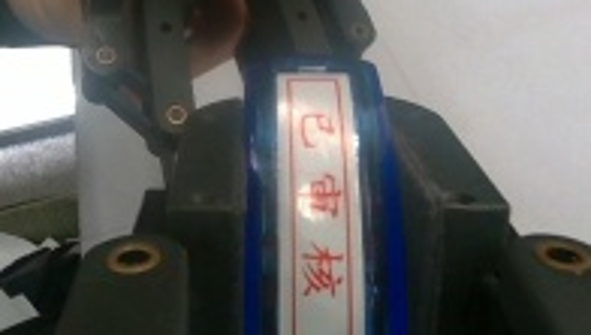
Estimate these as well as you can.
The blue stamp at x=321, y=242 lies at roughly 8.1 centimeters from the camera.
As for the spot at x=281, y=285 and the spot at x=363, y=49, the farther away is the spot at x=363, y=49.
Taking depth into account, the spot at x=363, y=49 and the blue stamp at x=321, y=242 are 11.7 centimeters apart.
In this image, the depth of the spot at x=511, y=182 is roughly 34.6 centimeters.
